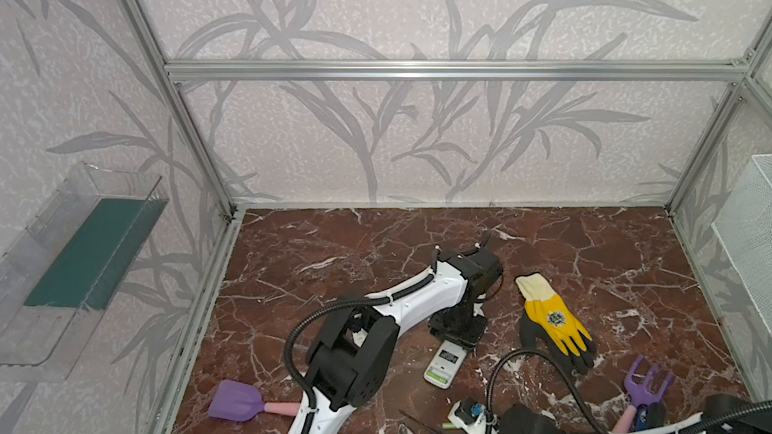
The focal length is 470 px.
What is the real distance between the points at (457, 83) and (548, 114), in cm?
22.8
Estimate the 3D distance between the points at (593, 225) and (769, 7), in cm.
55.9
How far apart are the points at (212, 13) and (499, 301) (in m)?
0.828
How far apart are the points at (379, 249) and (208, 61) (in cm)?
54.7
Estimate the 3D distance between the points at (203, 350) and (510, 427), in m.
0.670
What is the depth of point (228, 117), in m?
1.079
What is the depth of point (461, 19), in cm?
91.7
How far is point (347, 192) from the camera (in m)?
1.264
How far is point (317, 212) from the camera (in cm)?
125.1
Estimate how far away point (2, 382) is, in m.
0.633
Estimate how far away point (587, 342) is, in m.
0.969
